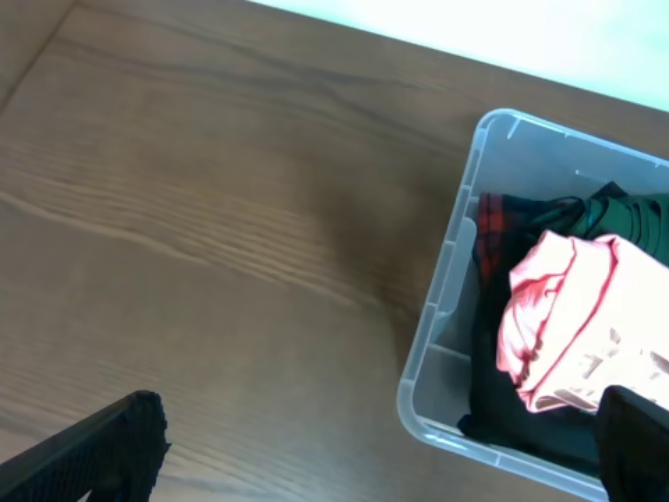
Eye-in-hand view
Using depth, how far is the container at pixel (445, 377) from the pink garment at pixel (632, 335)? In centimetres, please. -> 18.3
the camera and the container at pixel (445, 377) more than 90 cm apart? True or false? -> False
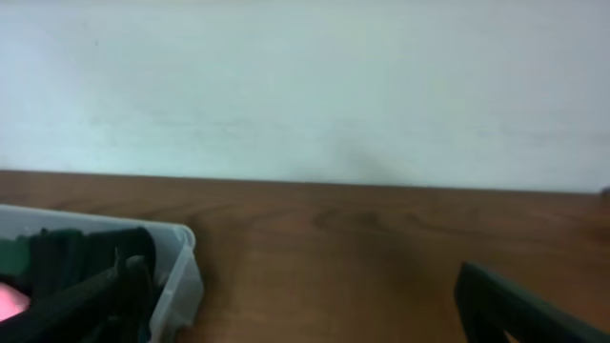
Using depth, how far is the pale wall at pixel (305, 86) from the spot at (18, 36)? In centimetres, please. -> 46.4
the camera and the pale wall at pixel (305, 86) more than 70 cm apart? True or false? -> False
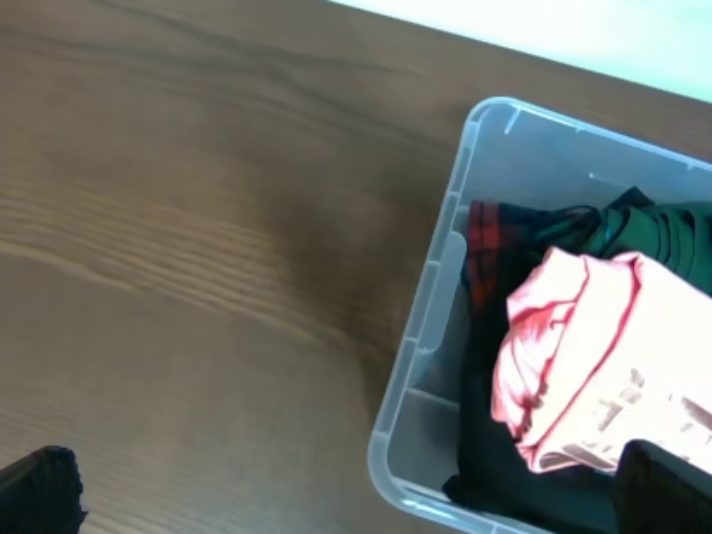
Using depth, how far is the container at pixel (420, 351) from the spot at (192, 367)? In centimetres, please. -> 19.3
the camera and the spot at (75, 95) more than 40 cm apart? True or false? -> True
